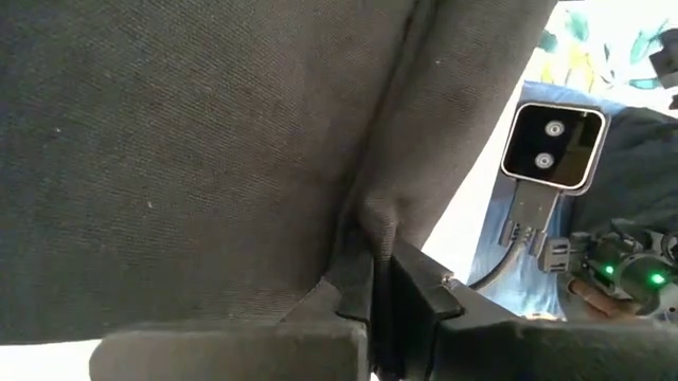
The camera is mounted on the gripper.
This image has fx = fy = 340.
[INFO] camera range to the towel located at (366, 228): 10.4cm
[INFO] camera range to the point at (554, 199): 19.5cm
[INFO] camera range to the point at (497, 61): 11.4cm
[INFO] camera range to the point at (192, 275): 9.3cm
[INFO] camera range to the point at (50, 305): 7.6cm
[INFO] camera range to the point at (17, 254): 7.0cm
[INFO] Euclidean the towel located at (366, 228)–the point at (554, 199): 14.7cm
